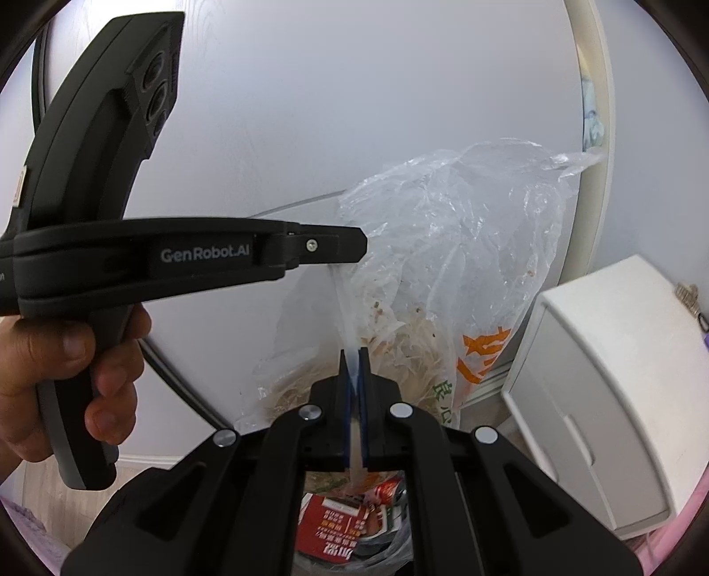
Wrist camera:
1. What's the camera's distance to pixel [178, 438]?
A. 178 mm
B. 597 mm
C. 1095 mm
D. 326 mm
B.
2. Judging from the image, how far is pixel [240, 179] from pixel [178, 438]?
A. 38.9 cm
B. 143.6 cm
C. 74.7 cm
C.
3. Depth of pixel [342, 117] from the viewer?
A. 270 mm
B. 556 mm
A.
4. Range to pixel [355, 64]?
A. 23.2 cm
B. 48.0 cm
A.
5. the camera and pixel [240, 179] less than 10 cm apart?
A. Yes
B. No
B.
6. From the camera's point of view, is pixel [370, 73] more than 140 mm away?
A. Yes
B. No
A.
